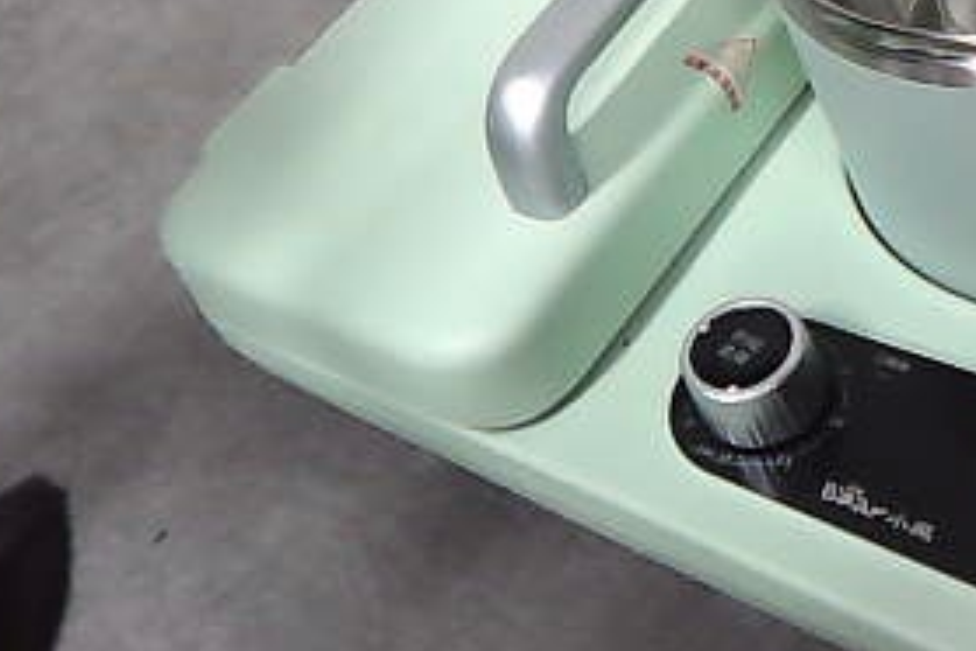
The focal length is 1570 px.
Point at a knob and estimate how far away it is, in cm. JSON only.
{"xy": [753, 369], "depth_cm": 38.2}
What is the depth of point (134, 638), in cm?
49.5
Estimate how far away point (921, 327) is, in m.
0.398
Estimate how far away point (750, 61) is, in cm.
45.5
